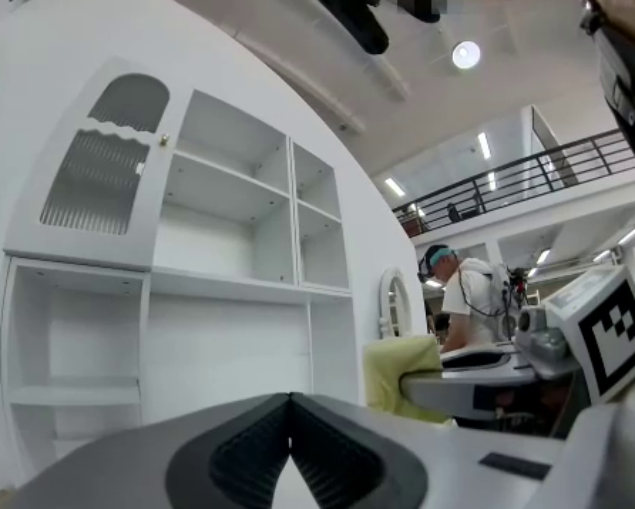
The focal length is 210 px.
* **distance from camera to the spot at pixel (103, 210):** 30.1 cm
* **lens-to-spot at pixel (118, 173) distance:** 34.0 cm
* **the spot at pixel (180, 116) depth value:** 48.7 cm
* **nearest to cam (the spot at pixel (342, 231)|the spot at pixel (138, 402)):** the spot at pixel (138, 402)
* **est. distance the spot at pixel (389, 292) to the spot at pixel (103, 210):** 176.2 cm
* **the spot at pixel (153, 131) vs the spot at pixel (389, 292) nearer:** the spot at pixel (153, 131)
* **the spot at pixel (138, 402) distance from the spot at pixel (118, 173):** 47.5 cm
